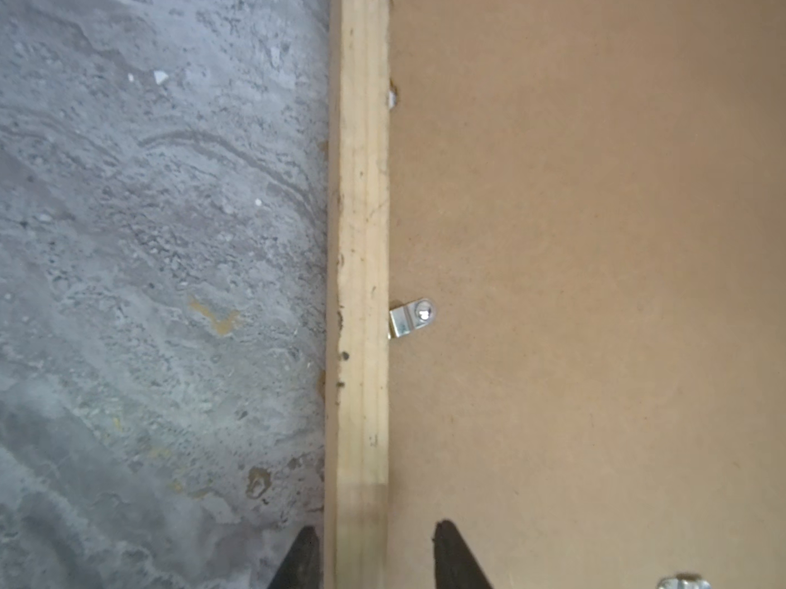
**how much do i slide the jaws over and up or down so they're lined up on the brown backing board at pixel <664, 276>
(in m) Number only. Positive means right and down.**
[0.114, -0.039]

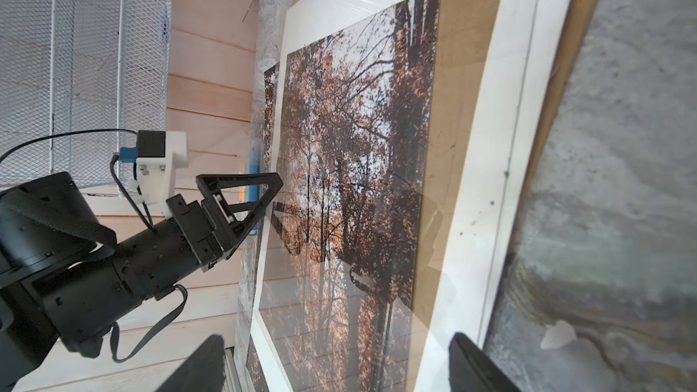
**how much do i slide the jaws over and up or down so they're lined up on the brown backing board at pixel <462, 116>
(in m) Number only. Positive means right and down.**
[0.058, -0.058]

